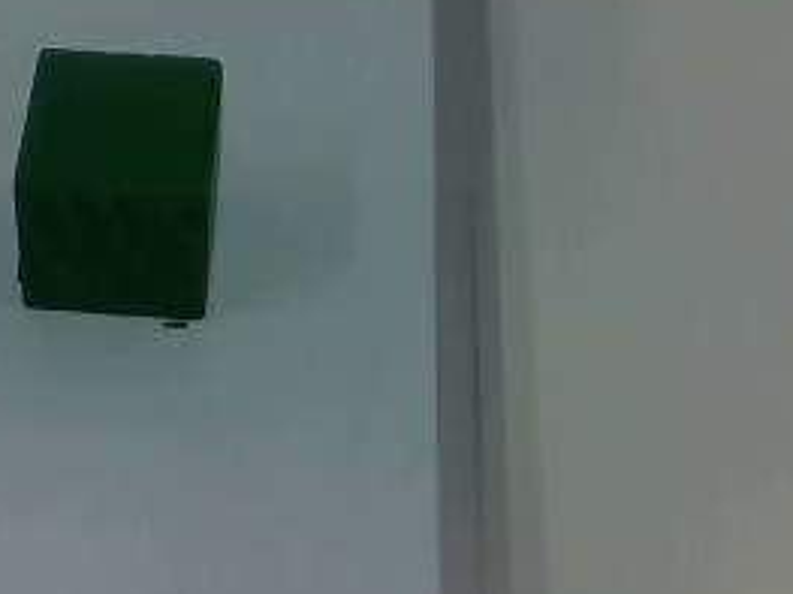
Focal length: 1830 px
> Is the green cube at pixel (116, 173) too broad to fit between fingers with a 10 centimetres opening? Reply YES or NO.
NO.
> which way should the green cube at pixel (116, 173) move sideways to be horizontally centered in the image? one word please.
right
